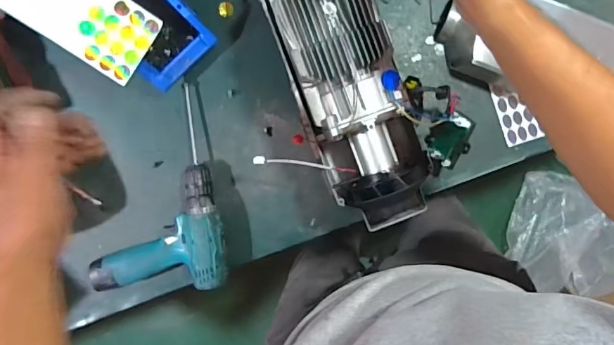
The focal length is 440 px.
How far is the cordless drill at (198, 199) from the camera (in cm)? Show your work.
Edge pixels: (188, 84), (191, 278)
True size ~ 29.5 cm
Size in the image = sqrt((191 - 188)**2 + (278 - 84)**2) = 194 px
Depth = focal length * true size / size in the image = 440 * 29.5 / 194 = 66.9 cm
